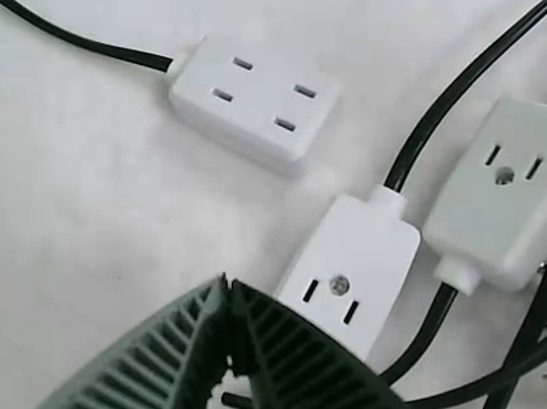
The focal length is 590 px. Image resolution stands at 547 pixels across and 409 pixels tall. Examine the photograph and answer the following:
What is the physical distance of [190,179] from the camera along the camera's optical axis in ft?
0.557

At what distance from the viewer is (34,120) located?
0.577ft

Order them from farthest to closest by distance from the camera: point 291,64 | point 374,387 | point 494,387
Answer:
point 291,64, point 494,387, point 374,387

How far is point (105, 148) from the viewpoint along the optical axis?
17.3 centimetres

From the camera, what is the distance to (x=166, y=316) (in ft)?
0.373

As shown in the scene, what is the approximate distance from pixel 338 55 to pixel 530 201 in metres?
0.069

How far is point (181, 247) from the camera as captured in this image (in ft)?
0.543

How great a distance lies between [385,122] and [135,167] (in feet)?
0.241

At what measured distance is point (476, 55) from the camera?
17.5 centimetres

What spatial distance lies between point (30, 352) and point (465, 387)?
11.2 centimetres

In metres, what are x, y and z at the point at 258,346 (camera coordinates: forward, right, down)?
(0.107, -0.003, 0.025)

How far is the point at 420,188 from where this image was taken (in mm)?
167

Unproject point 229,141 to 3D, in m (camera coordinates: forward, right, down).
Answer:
(0.166, -0.012, -0.018)

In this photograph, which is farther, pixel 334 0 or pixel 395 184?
pixel 334 0

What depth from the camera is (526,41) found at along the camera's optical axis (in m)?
0.175

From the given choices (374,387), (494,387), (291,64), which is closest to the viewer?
(374,387)

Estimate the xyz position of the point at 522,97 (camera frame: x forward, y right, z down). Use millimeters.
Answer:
(171, 71, -31)

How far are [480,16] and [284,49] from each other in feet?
0.191

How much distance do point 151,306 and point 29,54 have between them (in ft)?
0.287

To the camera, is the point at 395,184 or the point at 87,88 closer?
the point at 395,184

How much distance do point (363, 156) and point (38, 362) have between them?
106 millimetres

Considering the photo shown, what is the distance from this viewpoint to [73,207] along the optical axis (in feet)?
0.557

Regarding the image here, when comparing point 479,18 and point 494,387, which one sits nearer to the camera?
point 494,387
